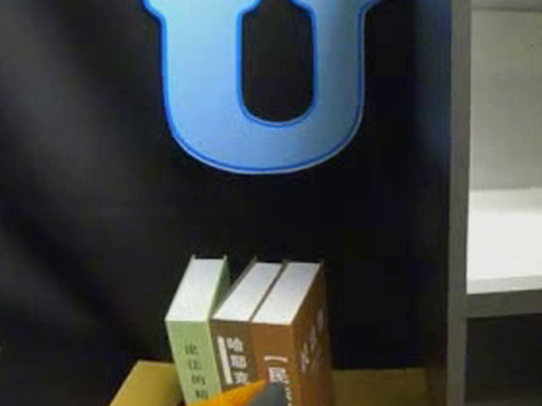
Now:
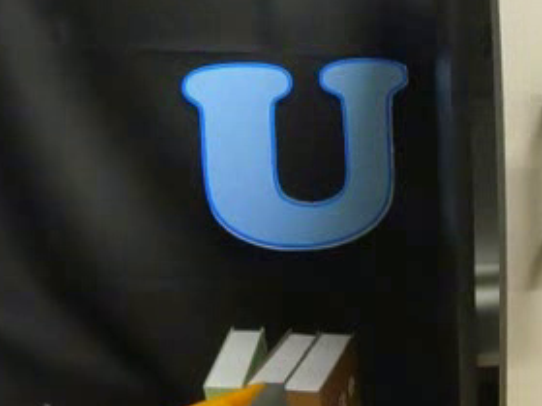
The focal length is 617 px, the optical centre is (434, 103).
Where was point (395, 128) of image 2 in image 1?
[368, 45]
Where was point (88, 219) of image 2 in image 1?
[40, 143]
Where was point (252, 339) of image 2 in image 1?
[215, 269]
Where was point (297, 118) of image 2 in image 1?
[264, 33]
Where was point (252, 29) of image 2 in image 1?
out of view
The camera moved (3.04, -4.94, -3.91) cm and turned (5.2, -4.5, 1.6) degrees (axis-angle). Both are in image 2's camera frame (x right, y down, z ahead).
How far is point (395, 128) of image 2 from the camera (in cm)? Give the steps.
Same point in image 1: (368, 45)
Lens distortion: too large to triangulate
Estimated depth ≈ 90.4 cm
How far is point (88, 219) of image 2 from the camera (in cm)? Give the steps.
Same point in image 1: (40, 143)
Lens distortion: too large to triangulate
Estimated depth ≈ 78.2 cm
